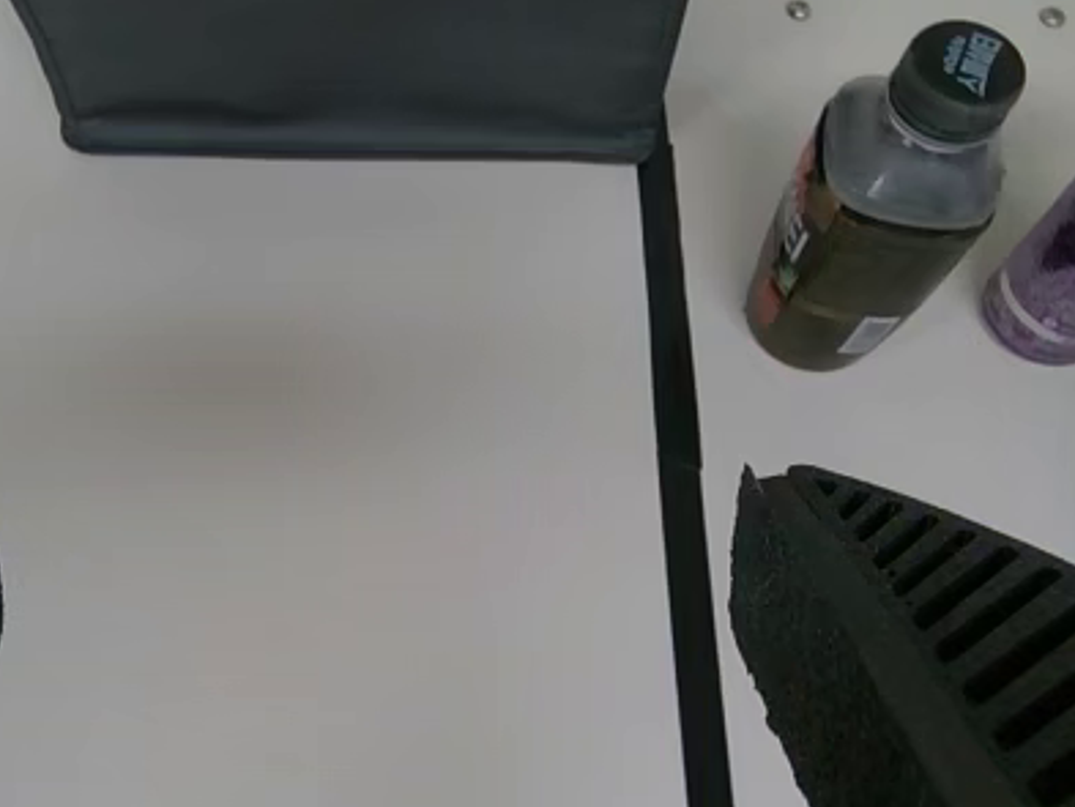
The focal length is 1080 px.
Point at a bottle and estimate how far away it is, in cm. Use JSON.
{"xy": [893, 192], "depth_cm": 38.4}
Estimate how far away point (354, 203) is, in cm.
52.8
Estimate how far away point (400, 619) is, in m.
0.443
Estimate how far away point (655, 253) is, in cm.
51.9
